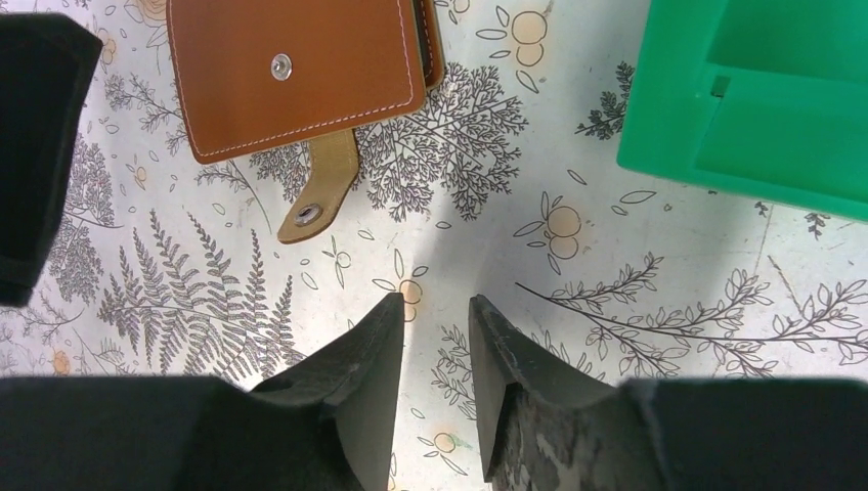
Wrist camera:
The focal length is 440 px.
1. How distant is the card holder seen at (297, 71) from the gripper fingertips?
I'd put it at 9.4 cm.
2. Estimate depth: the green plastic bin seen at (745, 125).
The depth is 7.9 cm.
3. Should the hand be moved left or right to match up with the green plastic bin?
Right, I think.
